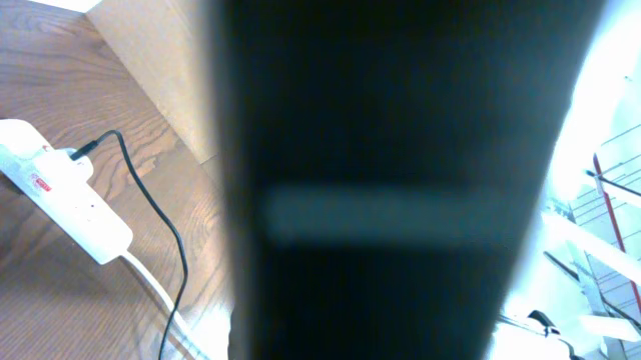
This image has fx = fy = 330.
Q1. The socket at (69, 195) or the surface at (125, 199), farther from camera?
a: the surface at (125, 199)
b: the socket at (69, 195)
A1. a: the surface at (125, 199)

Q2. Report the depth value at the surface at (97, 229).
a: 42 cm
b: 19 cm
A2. a: 42 cm

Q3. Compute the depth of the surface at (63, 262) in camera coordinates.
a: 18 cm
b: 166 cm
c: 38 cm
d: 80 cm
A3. c: 38 cm

